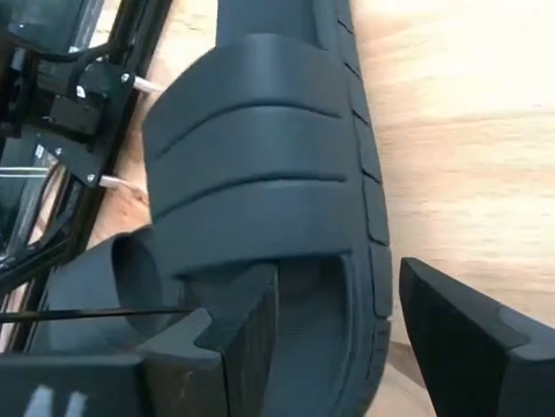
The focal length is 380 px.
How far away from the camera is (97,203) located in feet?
1.411

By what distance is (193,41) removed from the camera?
0.367 m

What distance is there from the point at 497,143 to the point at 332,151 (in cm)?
6.2

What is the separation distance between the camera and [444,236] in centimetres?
13.7

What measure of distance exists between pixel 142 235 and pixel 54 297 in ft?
0.260

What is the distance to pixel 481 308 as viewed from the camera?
70mm

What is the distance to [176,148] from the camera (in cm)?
14.4

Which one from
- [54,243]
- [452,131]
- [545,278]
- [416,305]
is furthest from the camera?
[54,243]

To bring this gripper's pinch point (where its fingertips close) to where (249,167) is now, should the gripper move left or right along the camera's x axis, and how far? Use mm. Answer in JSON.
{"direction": "left", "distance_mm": 28}

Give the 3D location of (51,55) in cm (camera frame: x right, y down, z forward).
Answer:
(-21.7, -14.8, 37.8)

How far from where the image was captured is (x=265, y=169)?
117mm

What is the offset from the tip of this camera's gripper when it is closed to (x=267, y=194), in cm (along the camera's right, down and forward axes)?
(-2.2, -2.3, 0.8)

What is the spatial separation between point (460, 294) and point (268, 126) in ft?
0.244

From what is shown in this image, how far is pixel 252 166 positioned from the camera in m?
0.119

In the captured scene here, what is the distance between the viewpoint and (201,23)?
36.3 cm

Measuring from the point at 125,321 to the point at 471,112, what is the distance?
261mm

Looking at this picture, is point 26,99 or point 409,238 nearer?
point 409,238

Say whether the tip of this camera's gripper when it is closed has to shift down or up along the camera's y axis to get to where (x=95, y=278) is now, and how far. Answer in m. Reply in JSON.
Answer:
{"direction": "down", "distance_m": 0.035}

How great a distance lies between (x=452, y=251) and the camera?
13.5 centimetres

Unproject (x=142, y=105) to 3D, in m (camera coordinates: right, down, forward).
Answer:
(-0.141, -0.108, 0.408)

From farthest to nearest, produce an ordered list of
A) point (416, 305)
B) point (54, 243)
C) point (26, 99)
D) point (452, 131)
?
point (54, 243)
point (26, 99)
point (452, 131)
point (416, 305)

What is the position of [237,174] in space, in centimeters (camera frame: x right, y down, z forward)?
(-1.2, -1.1, 12.2)

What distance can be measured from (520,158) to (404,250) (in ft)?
0.178

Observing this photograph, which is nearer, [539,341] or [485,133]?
[539,341]

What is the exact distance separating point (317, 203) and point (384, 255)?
1.14 inches

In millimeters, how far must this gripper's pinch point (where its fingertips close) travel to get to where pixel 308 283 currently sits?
25
